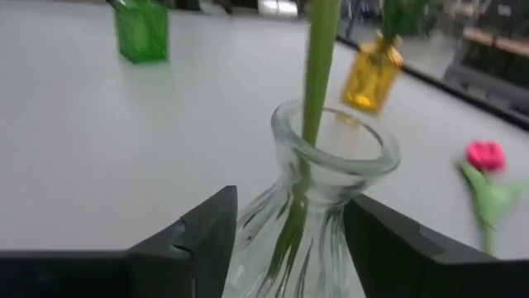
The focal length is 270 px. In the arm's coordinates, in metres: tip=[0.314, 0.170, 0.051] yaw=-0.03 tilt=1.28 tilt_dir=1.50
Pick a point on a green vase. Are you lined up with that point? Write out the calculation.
Green vase: pixel (140, 15)
Spot straight below the gripper: (292, 196)
Offset right in the picture ≈ -0.162 m
Offset up in the picture ≈ 0.279 m
Picture right, in the arm's axes = (cos(yaw), sin(yaw)) = (cos(-0.03), sin(-0.03)) = (1.000, -0.030)
Picture up, in the arm's axes = (-sin(yaw), cos(yaw)) = (0.030, 1.000)
Move = offset right × picture right + offset up × picture up = -0.162 × (1.000, -0.030) + 0.279 × (0.030, 1.000) = (-0.154, 0.284) m
Goal = tip + move = (0.314, 0.170) + (-0.154, 0.284) = (0.160, 0.454) m
Length of the move = √((-0.154)² + 0.284²) = 0.323 m
Lined up (within 0.02 m)? 0.323 ≥ 0.02, so no
